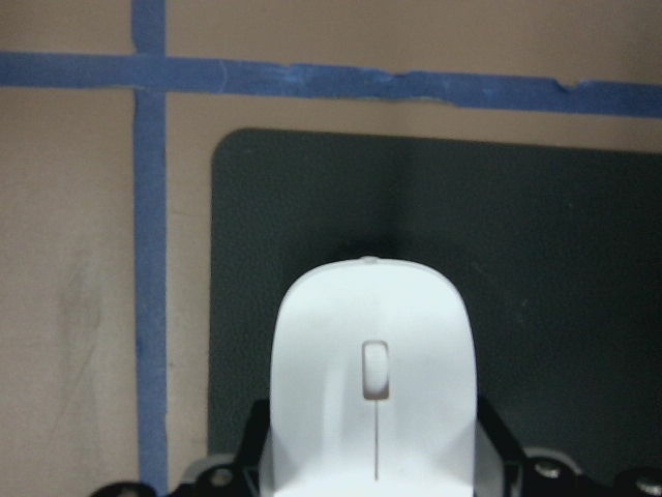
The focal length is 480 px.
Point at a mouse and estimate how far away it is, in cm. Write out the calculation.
Pixel: (373, 390)
Edges: (271, 376), (475, 376)
Apparent span = 475 - 271 = 204 px
Real span ~ 5.7 cm
Distance from the camera = focal length * real span / apparent span = 480 * 5.7 / 204 = 13.4 cm
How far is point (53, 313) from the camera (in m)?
0.156
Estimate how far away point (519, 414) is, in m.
0.163
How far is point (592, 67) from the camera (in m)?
0.144
